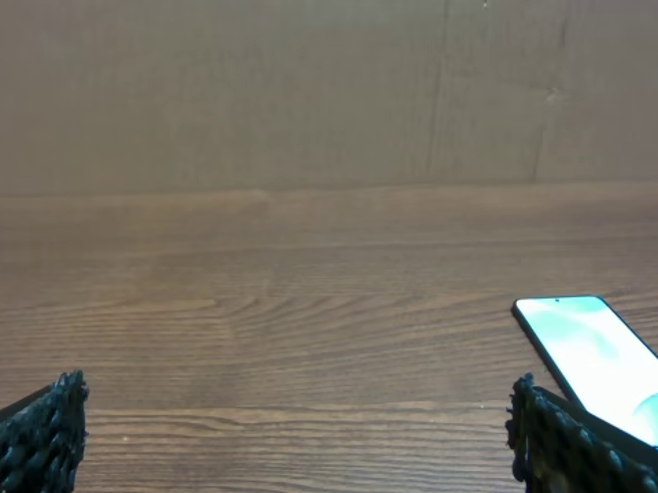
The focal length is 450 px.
Between the surface at column 100, row 358 and the surface at column 65, row 238, the distance is 9.2 inches.
In this image, the depth of the surface at column 13, row 132 is roughly 22.4 inches.
The distance from the camera to the surface at column 183, row 422 comes out to 11.3 inches.
The photo places the surface at column 322, row 258 at a depth of 18.2 inches.
The distance from the camera to the surface at column 61, row 297 is 16.0 inches.
